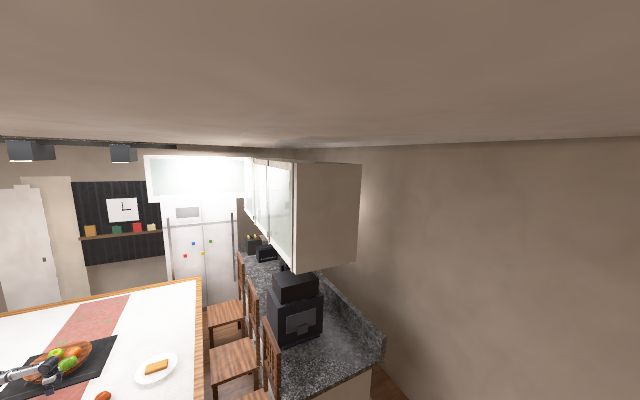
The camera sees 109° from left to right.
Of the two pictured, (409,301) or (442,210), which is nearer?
(442,210)

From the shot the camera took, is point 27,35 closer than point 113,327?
Yes

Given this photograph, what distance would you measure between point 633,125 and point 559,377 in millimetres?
1507

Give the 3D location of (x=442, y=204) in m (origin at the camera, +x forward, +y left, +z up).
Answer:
(2.005, -1.078, -0.040)

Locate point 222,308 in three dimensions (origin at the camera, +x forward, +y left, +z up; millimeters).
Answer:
(3140, 1343, -1495)

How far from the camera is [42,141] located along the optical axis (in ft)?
5.612

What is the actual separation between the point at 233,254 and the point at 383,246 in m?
2.452

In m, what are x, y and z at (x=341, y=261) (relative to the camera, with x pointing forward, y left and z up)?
(2.097, -0.198, -0.566)

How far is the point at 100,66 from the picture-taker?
40.5 centimetres

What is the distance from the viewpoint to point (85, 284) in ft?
11.369

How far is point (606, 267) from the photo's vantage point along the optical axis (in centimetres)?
120.5

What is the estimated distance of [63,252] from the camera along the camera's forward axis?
3.286 metres

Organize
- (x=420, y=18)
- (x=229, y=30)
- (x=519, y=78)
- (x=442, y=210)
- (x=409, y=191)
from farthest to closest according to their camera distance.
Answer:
(x=409, y=191) > (x=442, y=210) > (x=519, y=78) > (x=229, y=30) > (x=420, y=18)

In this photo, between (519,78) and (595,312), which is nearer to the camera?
(519,78)

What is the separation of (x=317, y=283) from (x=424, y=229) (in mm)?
1136

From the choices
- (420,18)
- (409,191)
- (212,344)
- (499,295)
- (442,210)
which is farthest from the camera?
(212,344)

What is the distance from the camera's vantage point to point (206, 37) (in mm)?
292

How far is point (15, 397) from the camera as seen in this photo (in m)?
1.678

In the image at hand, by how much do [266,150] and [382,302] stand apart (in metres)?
3.474

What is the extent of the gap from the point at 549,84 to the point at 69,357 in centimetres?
329.0

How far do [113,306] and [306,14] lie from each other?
12.343ft

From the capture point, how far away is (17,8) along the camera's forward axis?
243 millimetres

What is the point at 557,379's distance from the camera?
140.3 centimetres
